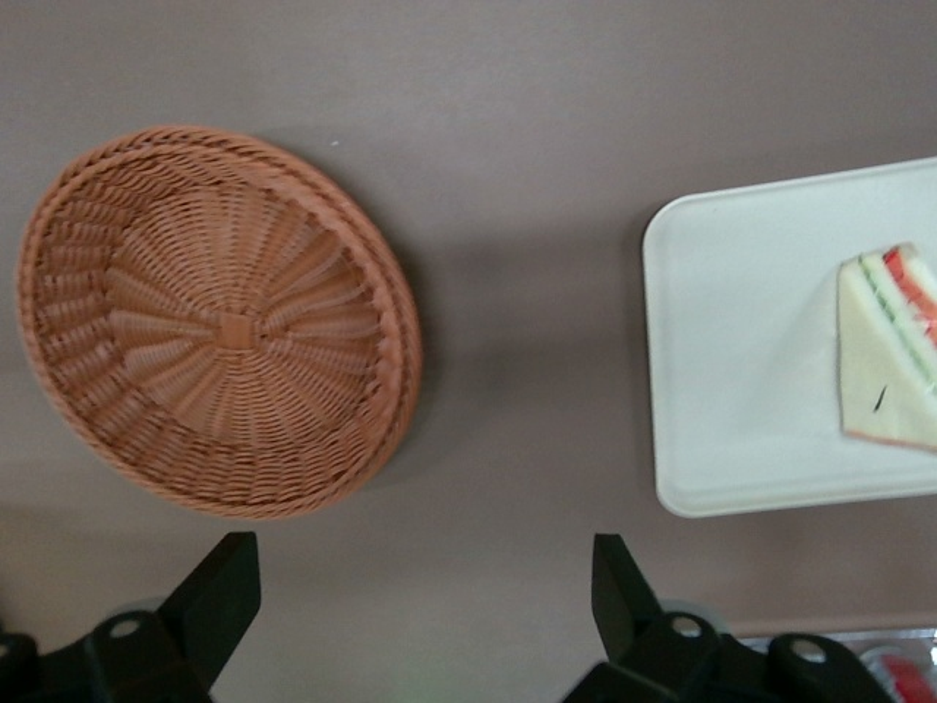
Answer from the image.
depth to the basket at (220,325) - 17.4 in.
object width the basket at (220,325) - 11.3 in.
